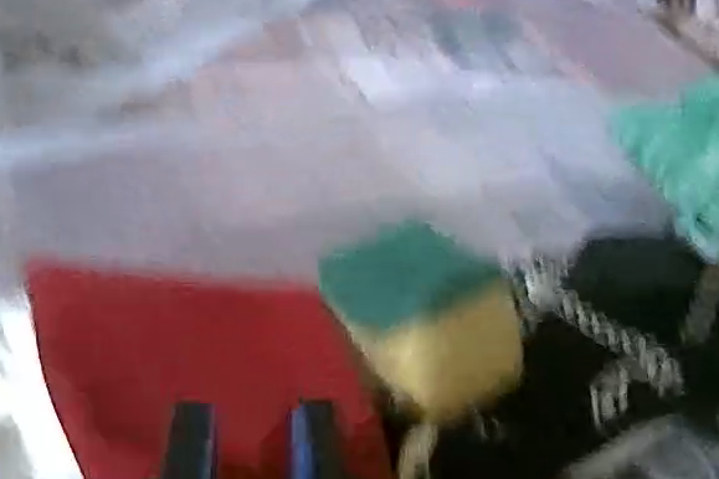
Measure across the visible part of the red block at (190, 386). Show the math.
Real size ≈ 6.6 cm
Edges: (45, 380), (370, 395)
Size in the image = √((370 − 45)² + (395 − 380)²) = 325 px
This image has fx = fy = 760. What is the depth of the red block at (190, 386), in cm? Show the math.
Depth = focal length × real size ÷ size in the image = 760 × 6.6 ÷ 325 = 15.4 cm
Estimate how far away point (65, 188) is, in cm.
16.5
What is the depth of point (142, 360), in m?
0.15
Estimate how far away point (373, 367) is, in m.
0.16
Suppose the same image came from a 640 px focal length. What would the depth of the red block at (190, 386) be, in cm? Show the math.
Depth = focal length × real size ÷ size in the image = 640 × 6.6 ÷ 325 = 13.0 cm
